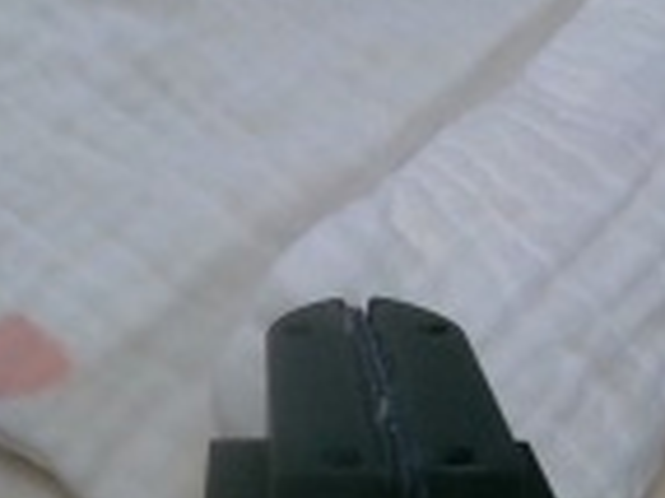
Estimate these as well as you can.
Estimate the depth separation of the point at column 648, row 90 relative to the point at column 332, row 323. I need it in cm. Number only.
5.4
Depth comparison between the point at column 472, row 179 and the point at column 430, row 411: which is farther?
point at column 472, row 179
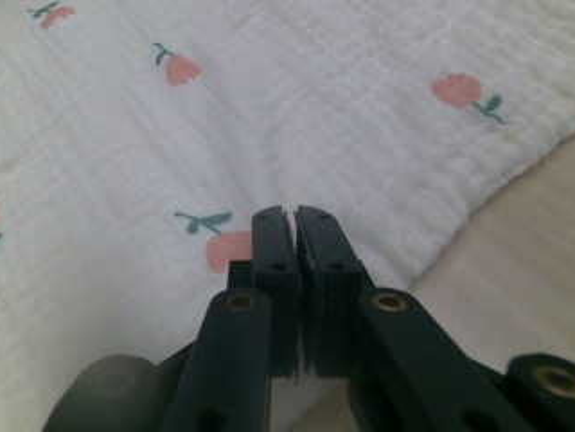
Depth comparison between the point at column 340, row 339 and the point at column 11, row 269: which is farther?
point at column 11, row 269
